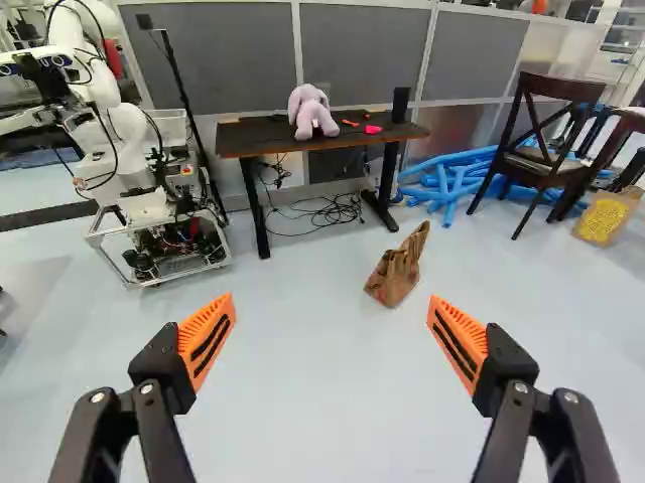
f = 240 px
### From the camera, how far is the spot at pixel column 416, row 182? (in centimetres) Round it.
Approximately 217 centimetres.

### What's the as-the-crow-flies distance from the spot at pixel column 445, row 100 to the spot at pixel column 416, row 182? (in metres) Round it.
Approximately 0.65 metres.

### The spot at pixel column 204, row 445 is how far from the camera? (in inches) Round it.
Approximately 31 inches.

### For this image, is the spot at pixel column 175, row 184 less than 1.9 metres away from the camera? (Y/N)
Y.

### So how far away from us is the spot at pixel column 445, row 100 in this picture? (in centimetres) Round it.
Approximately 176 centimetres.

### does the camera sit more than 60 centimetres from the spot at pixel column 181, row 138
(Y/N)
Y.

